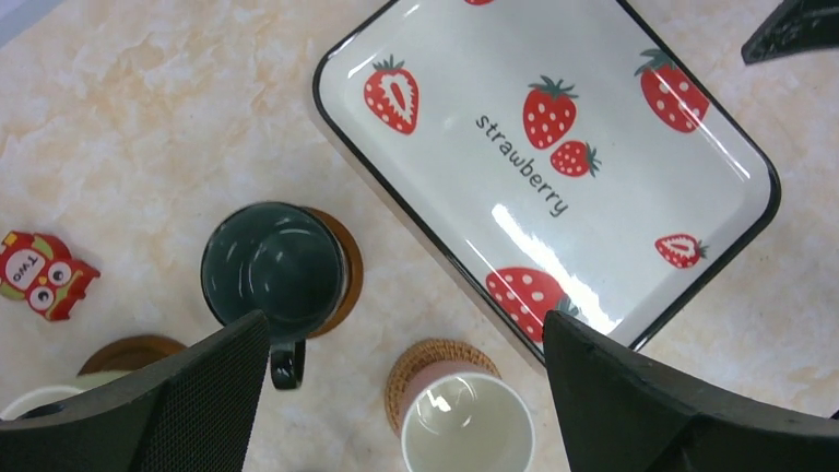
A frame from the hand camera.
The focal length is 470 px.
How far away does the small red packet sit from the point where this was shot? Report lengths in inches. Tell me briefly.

Roughly 14.4 inches.

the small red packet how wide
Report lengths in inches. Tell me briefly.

roughly 2.7 inches

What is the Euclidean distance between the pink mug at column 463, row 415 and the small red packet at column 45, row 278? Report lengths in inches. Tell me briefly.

13.8 inches or so.

